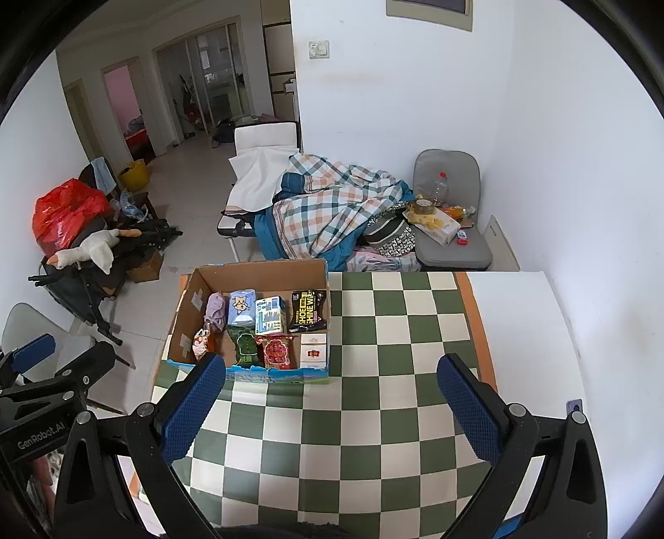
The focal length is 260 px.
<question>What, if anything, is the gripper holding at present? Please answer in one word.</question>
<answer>Nothing</answer>
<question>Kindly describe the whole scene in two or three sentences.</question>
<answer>Robot arms with blue pads extend over a green-and-white checked table, on which an open cardboard box holds several packaged items. Beyond the table are chairs, a plaid cloth heaped with other fabrics, and a red plastic bag among assorted belongings. White walls surround the area, and a hallway with doorways is visible in the background.</answer>
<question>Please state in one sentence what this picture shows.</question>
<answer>The picture shows a robot's dark arms with blue pads positioned over a checked tabletop in an indoor room.</answer>
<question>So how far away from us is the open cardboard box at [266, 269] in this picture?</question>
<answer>59.2 cm</answer>
